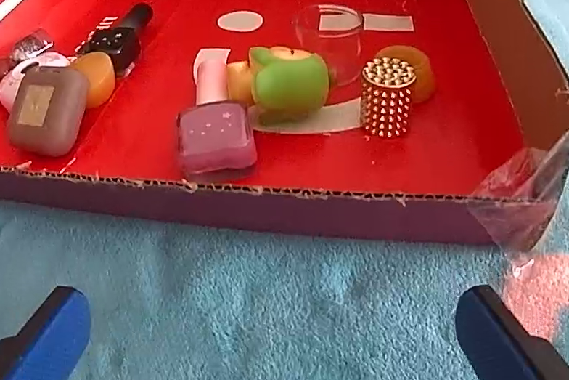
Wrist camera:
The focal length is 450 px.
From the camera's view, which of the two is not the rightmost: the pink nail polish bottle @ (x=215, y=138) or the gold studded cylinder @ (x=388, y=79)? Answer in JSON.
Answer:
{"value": "the pink nail polish bottle"}
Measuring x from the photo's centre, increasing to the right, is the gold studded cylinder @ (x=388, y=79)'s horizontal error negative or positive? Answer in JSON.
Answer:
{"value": "positive"}
